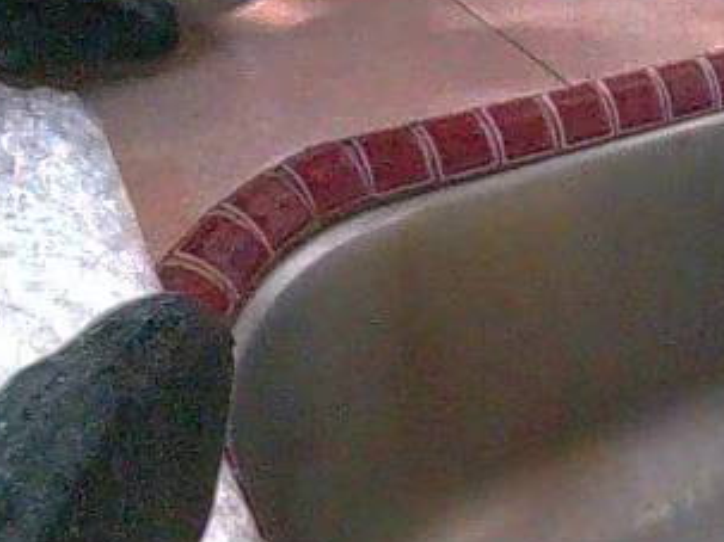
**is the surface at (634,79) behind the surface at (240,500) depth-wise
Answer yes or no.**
yes

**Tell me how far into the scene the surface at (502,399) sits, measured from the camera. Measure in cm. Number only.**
30.7

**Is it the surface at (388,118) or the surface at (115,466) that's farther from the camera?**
surface at (388,118)

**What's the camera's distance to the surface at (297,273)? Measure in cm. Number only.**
24.2

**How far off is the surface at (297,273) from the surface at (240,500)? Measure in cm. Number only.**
10.9

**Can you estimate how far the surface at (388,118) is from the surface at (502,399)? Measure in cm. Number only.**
9.9

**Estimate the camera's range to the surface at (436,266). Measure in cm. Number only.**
27.0

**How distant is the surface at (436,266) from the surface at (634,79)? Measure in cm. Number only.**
8.4

